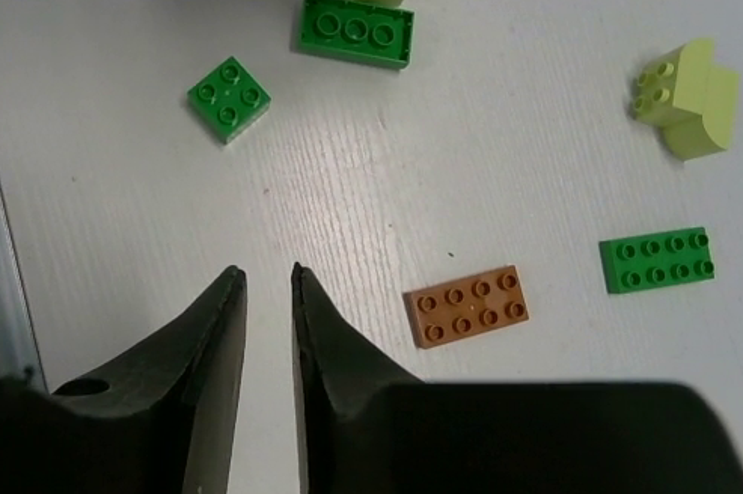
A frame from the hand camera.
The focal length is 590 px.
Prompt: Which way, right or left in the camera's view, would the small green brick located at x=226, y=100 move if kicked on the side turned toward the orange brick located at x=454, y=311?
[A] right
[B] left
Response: [B] left

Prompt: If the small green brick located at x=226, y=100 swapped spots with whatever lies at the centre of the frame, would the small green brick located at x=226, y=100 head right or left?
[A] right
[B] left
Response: [A] right

